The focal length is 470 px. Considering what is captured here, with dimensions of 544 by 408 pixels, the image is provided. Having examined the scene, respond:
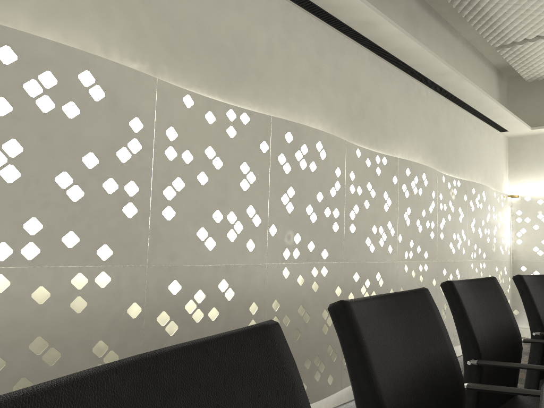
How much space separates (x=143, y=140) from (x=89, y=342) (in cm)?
67

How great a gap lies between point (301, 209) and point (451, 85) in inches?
73.0

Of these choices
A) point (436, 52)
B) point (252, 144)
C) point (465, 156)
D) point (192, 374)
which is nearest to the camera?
point (192, 374)

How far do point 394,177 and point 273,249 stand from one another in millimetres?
1309

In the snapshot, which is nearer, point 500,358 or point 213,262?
point 500,358

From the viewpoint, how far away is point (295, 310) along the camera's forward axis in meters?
2.18

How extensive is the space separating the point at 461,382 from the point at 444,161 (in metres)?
2.88

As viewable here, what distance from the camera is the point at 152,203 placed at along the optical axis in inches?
63.6

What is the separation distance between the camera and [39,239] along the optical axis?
4.44 ft

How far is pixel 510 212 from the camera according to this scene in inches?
185

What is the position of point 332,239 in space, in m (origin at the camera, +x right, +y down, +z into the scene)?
(0.31, 0.18, 2.42)

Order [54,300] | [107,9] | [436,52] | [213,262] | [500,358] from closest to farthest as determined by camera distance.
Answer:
[54,300] < [500,358] < [107,9] < [213,262] < [436,52]

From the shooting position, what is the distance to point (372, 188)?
272 cm

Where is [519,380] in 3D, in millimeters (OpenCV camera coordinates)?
(1631, 1162, 3108)

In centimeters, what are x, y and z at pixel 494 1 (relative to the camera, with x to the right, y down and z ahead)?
(147, -134, 311)

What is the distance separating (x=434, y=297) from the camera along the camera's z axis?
3.30 metres

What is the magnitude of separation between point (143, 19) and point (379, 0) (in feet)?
6.00

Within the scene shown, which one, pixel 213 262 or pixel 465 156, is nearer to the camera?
pixel 213 262

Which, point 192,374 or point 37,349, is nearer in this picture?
point 192,374

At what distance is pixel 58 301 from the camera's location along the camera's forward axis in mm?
1387

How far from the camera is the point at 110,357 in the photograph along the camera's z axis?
5.09ft

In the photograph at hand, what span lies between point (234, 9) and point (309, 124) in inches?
26.4

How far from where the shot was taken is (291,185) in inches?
85.6
